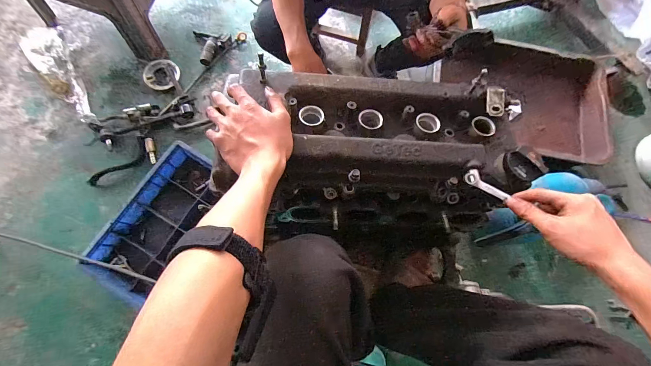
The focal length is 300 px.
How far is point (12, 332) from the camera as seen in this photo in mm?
781

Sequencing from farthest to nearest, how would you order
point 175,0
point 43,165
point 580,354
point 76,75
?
point 175,0, point 76,75, point 43,165, point 580,354

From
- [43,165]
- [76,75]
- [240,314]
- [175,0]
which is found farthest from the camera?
[175,0]

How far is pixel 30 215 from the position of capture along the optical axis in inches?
34.53

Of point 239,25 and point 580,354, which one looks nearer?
point 580,354

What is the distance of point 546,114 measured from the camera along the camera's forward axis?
1112mm

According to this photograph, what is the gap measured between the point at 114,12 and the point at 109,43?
0.743ft

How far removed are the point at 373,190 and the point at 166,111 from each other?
2.802 feet

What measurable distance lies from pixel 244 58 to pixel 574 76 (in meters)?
1.23

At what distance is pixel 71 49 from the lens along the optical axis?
1.07m

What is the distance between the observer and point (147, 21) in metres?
0.97

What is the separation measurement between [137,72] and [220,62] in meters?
0.30

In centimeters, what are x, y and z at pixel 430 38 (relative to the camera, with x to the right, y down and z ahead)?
(17.5, -24.2, 49.7)

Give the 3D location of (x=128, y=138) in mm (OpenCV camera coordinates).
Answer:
(-645, -146, 972)

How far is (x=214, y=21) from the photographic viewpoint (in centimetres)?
114.5

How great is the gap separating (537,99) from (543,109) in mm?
41

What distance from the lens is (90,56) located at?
1.08m

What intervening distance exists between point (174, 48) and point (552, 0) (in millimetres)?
1463

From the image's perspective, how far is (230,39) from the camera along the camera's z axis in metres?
1.12

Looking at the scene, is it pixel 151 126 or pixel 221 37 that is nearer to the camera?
pixel 151 126

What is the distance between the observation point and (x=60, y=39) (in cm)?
108.2

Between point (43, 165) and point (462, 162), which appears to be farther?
point (43, 165)

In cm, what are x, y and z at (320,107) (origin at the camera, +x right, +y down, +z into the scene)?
(-0.8, -11.3, 44.4)
